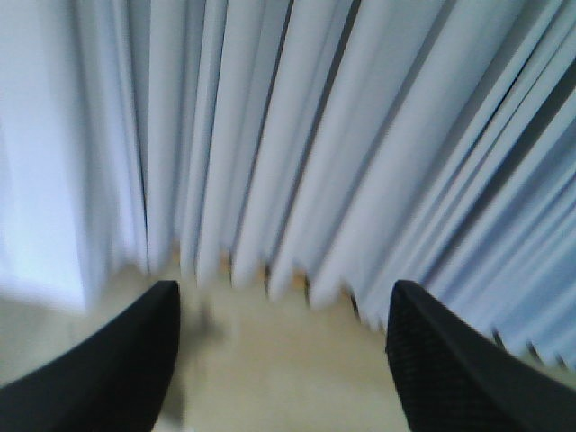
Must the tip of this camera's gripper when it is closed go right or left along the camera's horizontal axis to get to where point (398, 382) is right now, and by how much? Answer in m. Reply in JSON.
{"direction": "right", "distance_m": 0.028}

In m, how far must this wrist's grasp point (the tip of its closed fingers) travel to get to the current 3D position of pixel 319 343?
1.12

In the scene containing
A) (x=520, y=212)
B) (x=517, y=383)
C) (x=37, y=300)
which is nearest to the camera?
(x=517, y=383)

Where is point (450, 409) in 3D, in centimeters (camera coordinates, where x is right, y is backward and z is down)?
(3.0, -8.3, 3.8)

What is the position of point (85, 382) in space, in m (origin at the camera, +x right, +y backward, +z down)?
(-0.032, -0.072, 0.029)

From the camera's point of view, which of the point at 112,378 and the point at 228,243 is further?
the point at 228,243

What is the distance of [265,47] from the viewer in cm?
80.3

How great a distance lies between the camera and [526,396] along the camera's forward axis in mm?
68

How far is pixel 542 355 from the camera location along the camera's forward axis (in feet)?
4.17

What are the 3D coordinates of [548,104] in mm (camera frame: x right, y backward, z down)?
(453, -784, -165)

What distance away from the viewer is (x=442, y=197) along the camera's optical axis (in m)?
0.93

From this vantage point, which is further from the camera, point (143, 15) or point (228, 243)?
point (228, 243)

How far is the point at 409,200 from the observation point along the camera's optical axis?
38.67 inches

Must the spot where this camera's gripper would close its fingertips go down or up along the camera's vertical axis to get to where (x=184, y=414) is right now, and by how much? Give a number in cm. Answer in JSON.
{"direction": "down", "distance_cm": 44.8}

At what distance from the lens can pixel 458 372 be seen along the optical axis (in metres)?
0.08

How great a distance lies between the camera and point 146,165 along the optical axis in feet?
3.24

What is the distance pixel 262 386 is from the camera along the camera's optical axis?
107.6cm

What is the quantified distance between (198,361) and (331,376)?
33.2 centimetres

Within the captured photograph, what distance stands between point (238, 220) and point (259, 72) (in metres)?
0.41

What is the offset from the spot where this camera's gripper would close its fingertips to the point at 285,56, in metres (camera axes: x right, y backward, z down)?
(-0.003, -0.661, -0.281)

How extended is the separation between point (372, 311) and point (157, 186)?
648 millimetres

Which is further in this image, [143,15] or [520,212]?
[520,212]

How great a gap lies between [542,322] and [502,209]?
440mm

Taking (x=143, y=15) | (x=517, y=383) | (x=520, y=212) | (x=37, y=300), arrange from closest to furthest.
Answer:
(x=517, y=383), (x=143, y=15), (x=520, y=212), (x=37, y=300)

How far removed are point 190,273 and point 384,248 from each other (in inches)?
21.23

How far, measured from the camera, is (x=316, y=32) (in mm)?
756

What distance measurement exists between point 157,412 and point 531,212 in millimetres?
982
